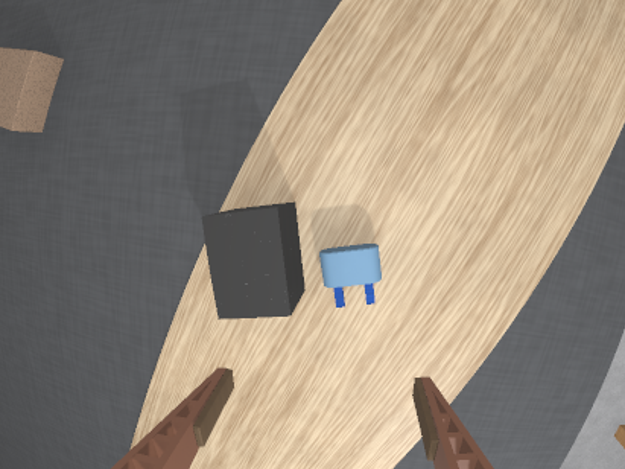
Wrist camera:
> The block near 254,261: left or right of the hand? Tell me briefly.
The answer is left.
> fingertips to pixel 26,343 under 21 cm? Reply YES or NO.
NO.
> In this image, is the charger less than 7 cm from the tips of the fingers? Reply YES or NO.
NO.
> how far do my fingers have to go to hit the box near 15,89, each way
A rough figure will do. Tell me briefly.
Move 29 cm to the left, 18 cm up and 11 cm forward.
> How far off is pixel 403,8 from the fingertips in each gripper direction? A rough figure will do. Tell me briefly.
5 cm to the right, 21 cm up and 14 cm forward, gripper frame.
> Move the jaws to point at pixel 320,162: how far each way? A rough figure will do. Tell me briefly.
About 1 cm to the left and 9 cm up.
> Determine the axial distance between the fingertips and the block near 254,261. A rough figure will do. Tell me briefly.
I'd say 8 cm.
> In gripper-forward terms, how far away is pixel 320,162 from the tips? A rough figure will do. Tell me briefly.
It's 14 cm.
